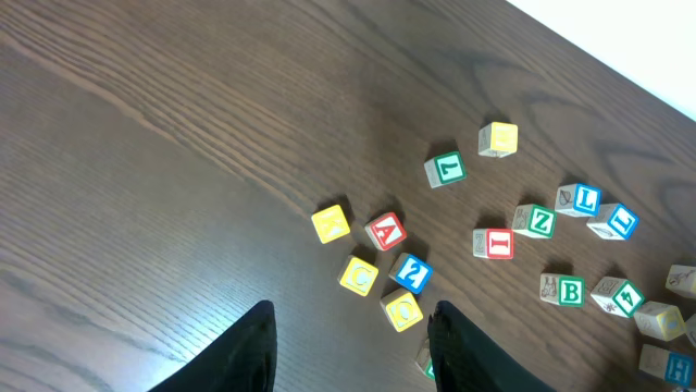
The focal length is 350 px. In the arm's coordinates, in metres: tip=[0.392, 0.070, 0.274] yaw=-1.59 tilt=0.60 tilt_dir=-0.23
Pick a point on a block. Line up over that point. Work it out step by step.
Block: pixel (612, 224)
Going straight down, the gripper lands at: (309, 261)
Error right in the picture ≈ 0.329 m
Error up in the picture ≈ 0.042 m
Picture right, in the arm's axes = (cos(yaw), sin(yaw)) = (cos(-1.59), sin(-1.59)) = (-0.019, -1.000)
Picture up, in the arm's axes = (-sin(yaw), cos(yaw)) = (1.000, -0.019)
Move = error right × picture right + error up × picture up = 0.329 × (-0.019, -1.000) + 0.042 × (1.000, -0.019) = (0.036, -0.330) m
New position = tip + move = (0.392, 0.070) + (0.036, -0.330) = (0.428, -0.260) m
Length of the move = √(0.036² + (-0.330)²) = 0.332 m
Lined up before the move (within 0.02 m)? 0.332 ≥ 0.02, so no
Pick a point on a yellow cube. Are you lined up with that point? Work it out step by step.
Yellow cube: pixel (330, 221)
Going straight down, the gripper lands at: (309, 261)
Error right in the picture ≈ 0.018 m
Error up in the picture ≈ 0.040 m
Picture right, in the arm's axes = (cos(yaw), sin(yaw)) = (cos(-1.59), sin(-1.59)) = (-0.019, -1.000)
Picture up, in the arm's axes = (-sin(yaw), cos(yaw)) = (1.000, -0.019)
Move = error right × picture right + error up × picture up = 0.018 × (-0.019, -1.000) + 0.040 × (1.000, -0.019) = (0.040, -0.019) m
New position = tip + move = (0.392, 0.070) + (0.040, -0.019) = (0.432, 0.051) m
Length of the move = √(0.040² + (-0.019)²) = 0.044 m
Lined up (within 0.02 m)? 0.044 ≥ 0.02, so no
